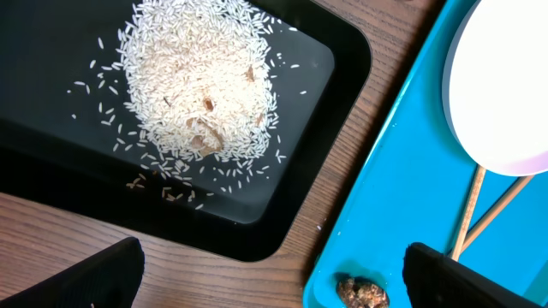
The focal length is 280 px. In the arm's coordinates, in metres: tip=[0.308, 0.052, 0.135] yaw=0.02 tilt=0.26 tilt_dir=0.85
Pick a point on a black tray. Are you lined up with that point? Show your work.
Black tray: at (65, 169)
Spot straight below the gripper: (243, 151)
Offset right in the image ≈ -0.134 m
Offset up in the image ≈ -0.008 m
Image right, in the arm's axes = (cos(yaw), sin(yaw)) = (cos(0.02), sin(0.02)) = (1.000, 0.020)
Image up, in the arm's axes = (-sin(yaw), cos(yaw)) = (-0.020, 1.000)
Move = offset right × image right + offset up × image up = -0.134 × (1.000, 0.020) + (-0.008) × (-0.020, 1.000) = (-0.134, -0.011) m
Goal = tip + move = (0.308, 0.052) + (-0.134, -0.011) = (0.174, 0.041) m
Length of the move = √((-0.134)² + (-0.011)²) = 0.134 m
Lined up (within 0.02 m)? 0.134 ≥ 0.02, so no
